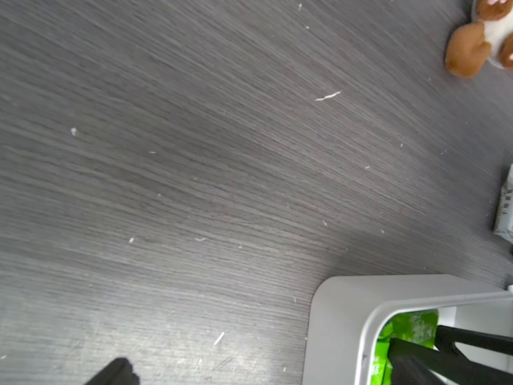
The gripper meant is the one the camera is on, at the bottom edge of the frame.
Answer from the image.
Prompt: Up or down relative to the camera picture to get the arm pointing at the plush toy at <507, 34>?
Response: Up.

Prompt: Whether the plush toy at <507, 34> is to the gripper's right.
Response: Yes.

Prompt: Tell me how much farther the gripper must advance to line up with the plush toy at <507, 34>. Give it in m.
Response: 0.217 m.

